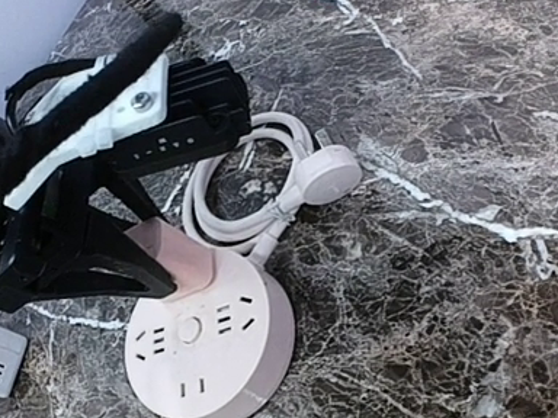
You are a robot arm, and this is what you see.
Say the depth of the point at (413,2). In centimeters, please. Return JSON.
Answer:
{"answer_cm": 33.9}
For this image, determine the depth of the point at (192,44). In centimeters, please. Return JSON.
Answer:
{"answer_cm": 46.4}
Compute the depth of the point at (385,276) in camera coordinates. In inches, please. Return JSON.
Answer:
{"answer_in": 10.1}
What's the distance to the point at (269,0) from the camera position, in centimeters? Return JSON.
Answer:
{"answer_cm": 43.3}
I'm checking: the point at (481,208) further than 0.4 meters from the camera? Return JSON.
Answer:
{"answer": false}
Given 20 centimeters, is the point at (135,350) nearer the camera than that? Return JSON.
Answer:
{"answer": false}
